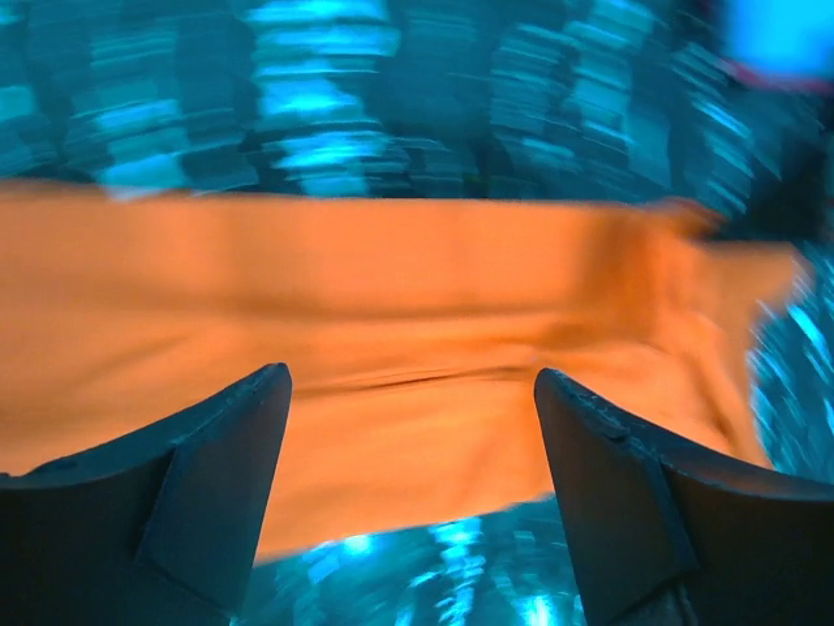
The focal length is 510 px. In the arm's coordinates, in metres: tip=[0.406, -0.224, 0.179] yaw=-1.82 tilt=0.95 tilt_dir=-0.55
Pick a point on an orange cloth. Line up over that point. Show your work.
Orange cloth: at (415, 316)
Spot straight below the gripper: (310, 354)
Offset right in the image ≈ 0.064 m
Offset up in the image ≈ 0.024 m
Image right, in the arm's axes = (cos(yaw), sin(yaw)) = (cos(-1.82), sin(-1.82)) = (-0.247, -0.969)
Image up, in the arm's axes = (-sin(yaw), cos(yaw)) = (0.969, -0.247)
Move = offset right × image right + offset up × image up = 0.064 × (-0.247, -0.969) + 0.024 × (0.969, -0.247) = (0.007, -0.068) m
New position = tip + move = (0.406, -0.224) + (0.007, -0.068) = (0.413, -0.292) m
Distance to move = √(0.007² + (-0.068)²) = 0.068 m
Lined up before the move (within 0.02 m)? 0.068 ≥ 0.02, so no
